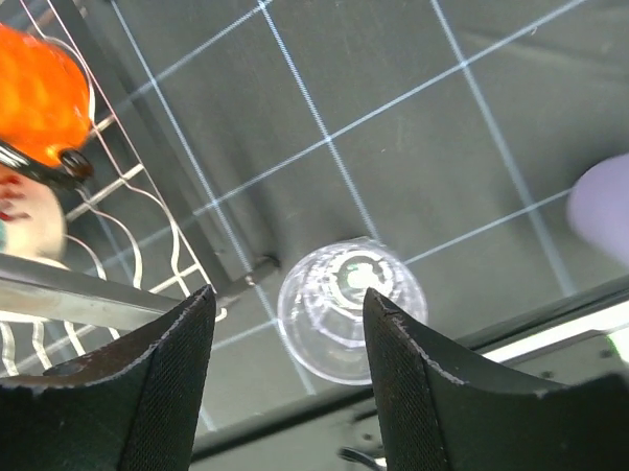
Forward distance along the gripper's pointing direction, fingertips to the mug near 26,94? Roughly 0.142 m.
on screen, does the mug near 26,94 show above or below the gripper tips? Above.
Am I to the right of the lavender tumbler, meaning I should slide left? No.
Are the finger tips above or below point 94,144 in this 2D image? Below.
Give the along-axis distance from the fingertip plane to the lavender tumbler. Roughly 0.096 m.
